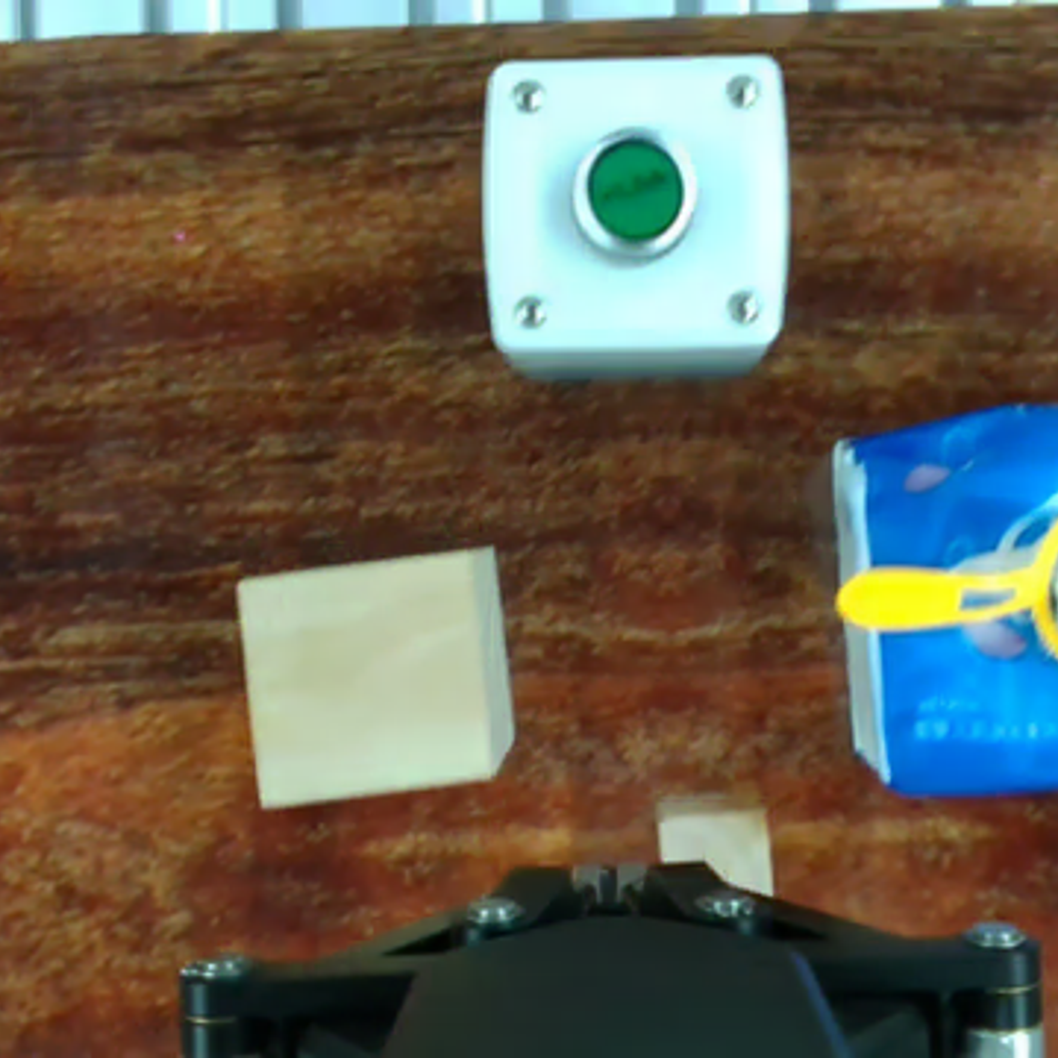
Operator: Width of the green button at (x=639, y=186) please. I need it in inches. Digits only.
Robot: 0.9
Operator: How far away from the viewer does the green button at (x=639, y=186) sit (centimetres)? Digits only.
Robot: 31.9
